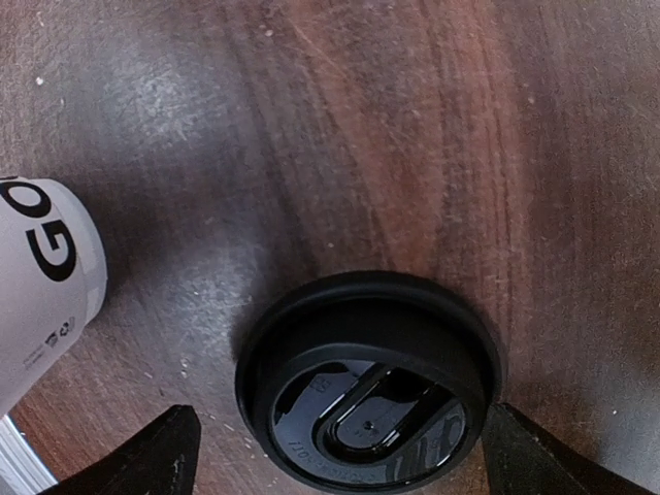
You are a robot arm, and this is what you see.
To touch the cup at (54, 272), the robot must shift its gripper eight centimetres to the left, five centimetres up and zero centimetres forward.
